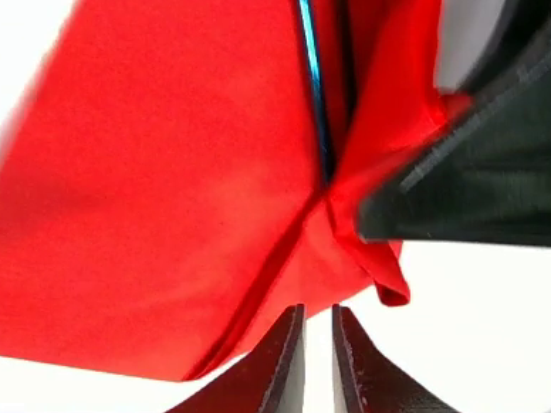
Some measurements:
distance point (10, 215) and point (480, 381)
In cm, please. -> Approximately 30.9 centimeters.
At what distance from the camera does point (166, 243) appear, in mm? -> Approximately 188 millimeters.
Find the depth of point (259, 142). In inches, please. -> Approximately 7.7 inches.
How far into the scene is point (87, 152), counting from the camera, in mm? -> Approximately 165 millimeters.
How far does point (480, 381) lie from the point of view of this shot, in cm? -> Approximately 35.5 centimeters.
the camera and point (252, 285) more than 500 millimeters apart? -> No.
